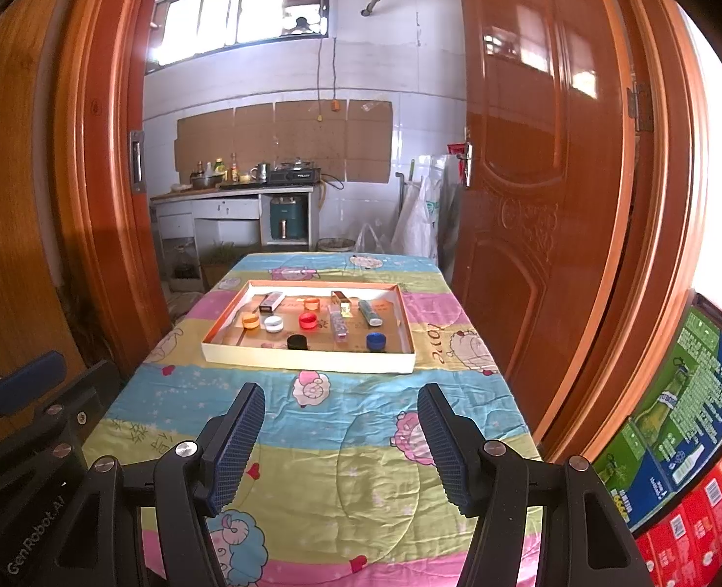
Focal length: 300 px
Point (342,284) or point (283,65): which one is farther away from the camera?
Point (283,65).
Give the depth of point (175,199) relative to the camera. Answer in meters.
1.70 m.
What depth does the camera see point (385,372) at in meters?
0.39 m.
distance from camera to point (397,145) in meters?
2.10 m.
